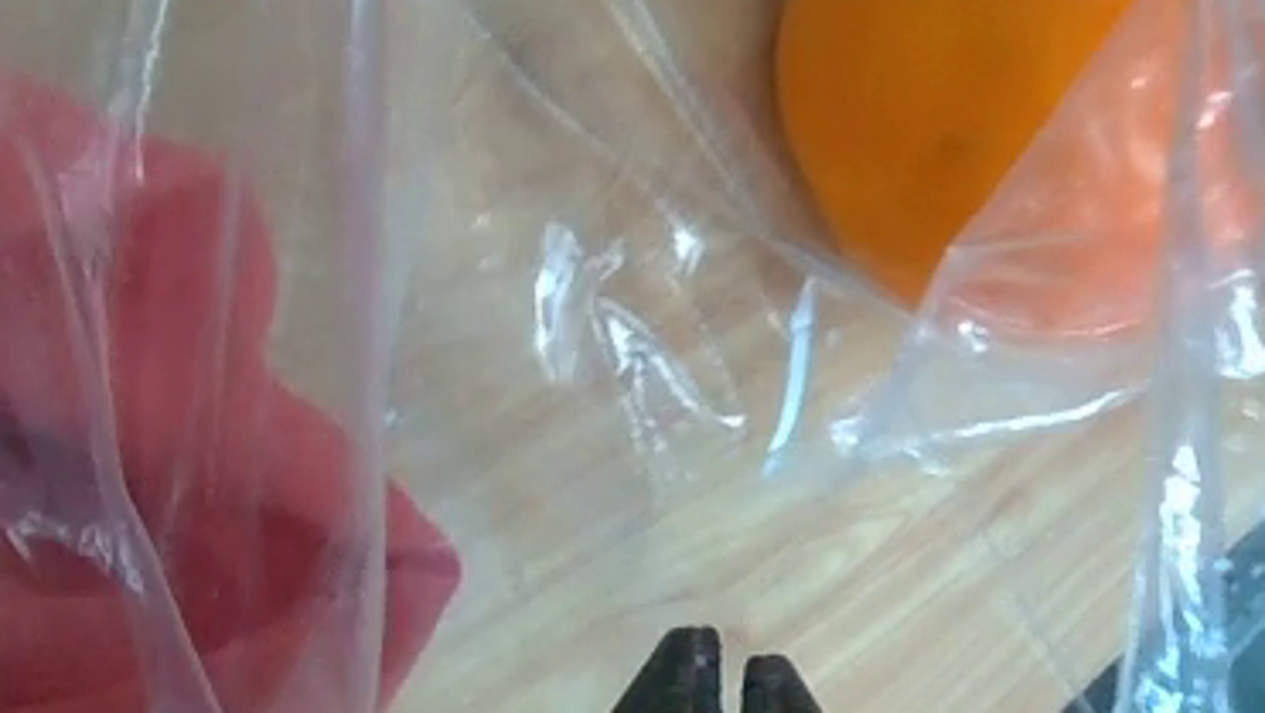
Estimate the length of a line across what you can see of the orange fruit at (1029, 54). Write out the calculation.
Physical span: about 5.8 cm
Opposite edges: (783, 24), (1185, 74)
Span in pixels = sqrt((1185 - 783)^2 + (74 - 24)^2) = 405 px
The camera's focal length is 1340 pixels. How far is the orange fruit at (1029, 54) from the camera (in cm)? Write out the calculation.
Distance from the camera = focal length * physical span / span in pixels = 1340 * 5.8 / 405 = 19.2 cm
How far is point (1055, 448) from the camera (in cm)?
27.8
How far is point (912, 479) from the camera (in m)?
0.251
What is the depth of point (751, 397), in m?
0.221
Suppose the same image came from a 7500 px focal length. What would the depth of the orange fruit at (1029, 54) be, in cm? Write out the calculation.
Distance from the camera = focal length * physical span / span in pixels = 7500 * 5.8 / 405 = 107.4 cm
